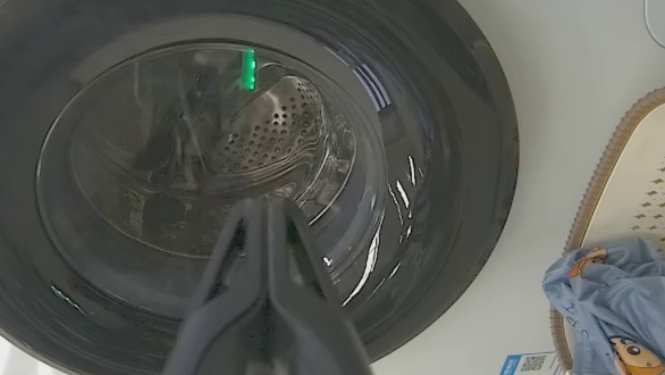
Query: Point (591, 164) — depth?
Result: 51.3 cm
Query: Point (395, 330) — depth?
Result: 55.4 cm
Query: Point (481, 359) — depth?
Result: 64.8 cm
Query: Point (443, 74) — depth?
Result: 39.0 cm
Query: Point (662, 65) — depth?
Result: 46.7 cm
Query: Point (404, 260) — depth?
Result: 51.0 cm
